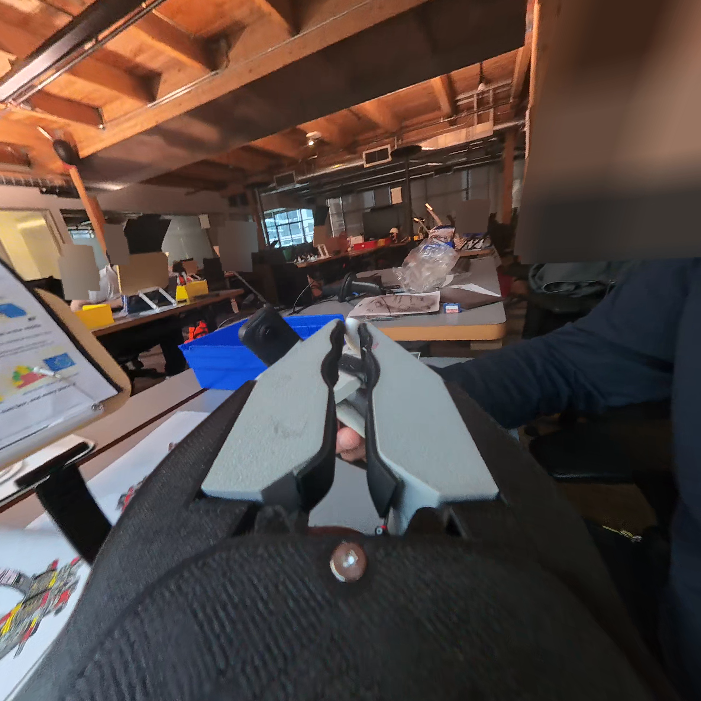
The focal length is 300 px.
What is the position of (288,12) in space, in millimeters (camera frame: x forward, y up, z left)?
(3223, 3596, 653)

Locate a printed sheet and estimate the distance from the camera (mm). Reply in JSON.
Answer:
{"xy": [34, 362], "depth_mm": 430}

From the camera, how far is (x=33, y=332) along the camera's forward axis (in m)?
0.446

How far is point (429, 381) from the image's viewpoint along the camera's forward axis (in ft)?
0.310

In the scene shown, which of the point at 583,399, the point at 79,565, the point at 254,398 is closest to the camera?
the point at 254,398

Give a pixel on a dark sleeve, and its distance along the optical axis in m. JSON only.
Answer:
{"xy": [574, 362], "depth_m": 0.340}

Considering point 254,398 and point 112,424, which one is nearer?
point 254,398

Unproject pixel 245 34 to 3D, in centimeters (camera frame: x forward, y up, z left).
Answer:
(359.8, 375.6, 124.1)

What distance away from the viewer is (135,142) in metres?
4.866

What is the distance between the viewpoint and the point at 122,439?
0.495 metres

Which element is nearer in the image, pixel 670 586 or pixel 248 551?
pixel 248 551

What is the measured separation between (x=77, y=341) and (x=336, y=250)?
12.878 ft

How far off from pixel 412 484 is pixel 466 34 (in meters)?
4.575

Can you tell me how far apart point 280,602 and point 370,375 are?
0.229 ft

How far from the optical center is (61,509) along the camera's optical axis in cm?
19.0

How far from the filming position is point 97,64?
3.757 metres

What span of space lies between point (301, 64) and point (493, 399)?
4779mm

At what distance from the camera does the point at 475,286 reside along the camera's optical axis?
2.888 ft

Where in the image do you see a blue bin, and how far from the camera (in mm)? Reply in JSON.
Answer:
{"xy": [219, 359], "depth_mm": 585}

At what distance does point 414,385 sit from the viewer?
9.3 centimetres
